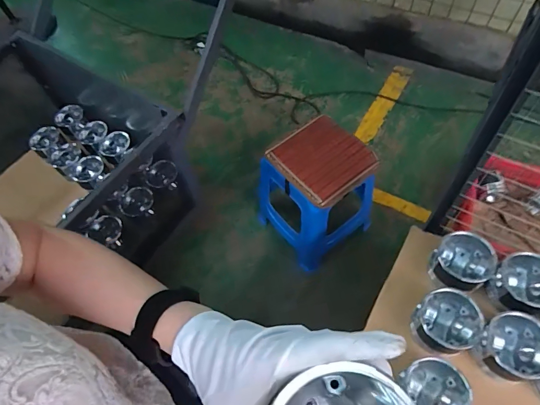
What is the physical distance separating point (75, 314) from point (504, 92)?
2.016 ft

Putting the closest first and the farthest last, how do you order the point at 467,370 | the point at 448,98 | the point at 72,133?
the point at 467,370 < the point at 72,133 < the point at 448,98

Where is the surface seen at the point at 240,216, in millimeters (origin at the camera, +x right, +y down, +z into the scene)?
(-130, 61, 1597)

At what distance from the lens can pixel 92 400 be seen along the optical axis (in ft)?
0.784

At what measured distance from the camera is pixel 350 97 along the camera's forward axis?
1901 millimetres

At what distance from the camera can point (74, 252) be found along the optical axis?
0.357m

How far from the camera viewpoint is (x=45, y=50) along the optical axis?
1.274m

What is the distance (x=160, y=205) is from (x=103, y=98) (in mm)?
476

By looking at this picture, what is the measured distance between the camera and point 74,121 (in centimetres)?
147.4

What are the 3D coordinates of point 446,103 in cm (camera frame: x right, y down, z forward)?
(86.7, -48.9, 178.2)

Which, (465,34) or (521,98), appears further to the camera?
(465,34)

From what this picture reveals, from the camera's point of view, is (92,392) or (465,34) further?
(465,34)

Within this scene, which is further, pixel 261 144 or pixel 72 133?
pixel 261 144

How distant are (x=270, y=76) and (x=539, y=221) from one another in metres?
1.439

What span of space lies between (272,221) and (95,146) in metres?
0.741

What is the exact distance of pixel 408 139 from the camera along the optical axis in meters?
1.715

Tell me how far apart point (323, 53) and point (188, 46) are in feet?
2.831

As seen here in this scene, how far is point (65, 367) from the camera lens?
233 millimetres

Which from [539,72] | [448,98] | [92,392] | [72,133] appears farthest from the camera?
[448,98]

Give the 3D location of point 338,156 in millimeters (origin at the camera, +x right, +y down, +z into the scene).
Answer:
(219, -149, 1165)

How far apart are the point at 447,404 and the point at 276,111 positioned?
5.108 feet

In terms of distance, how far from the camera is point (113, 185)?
124.6 cm

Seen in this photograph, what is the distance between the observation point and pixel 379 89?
1902 millimetres
